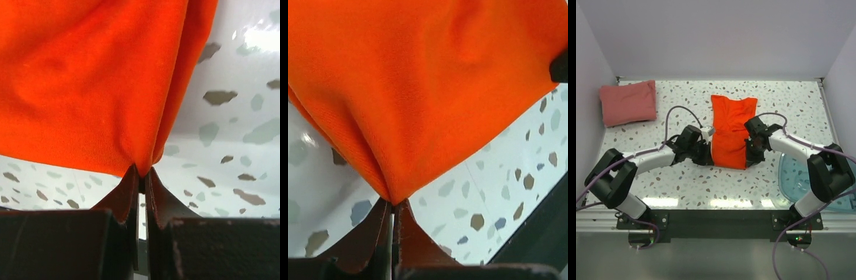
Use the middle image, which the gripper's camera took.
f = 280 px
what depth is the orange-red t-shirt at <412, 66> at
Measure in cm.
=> Approximately 16.0 cm.
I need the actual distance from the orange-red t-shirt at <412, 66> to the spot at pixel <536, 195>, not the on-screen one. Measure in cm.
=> Approximately 20.2 cm.
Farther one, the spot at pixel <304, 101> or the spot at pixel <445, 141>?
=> The spot at pixel <445, 141>.
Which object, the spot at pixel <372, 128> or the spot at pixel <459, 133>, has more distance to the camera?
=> The spot at pixel <459, 133>.
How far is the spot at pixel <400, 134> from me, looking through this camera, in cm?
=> Approximately 15.3 cm.
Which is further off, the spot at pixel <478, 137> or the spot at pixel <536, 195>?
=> The spot at pixel <536, 195>.
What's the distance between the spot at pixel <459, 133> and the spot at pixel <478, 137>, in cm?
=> Approximately 1.4 cm.
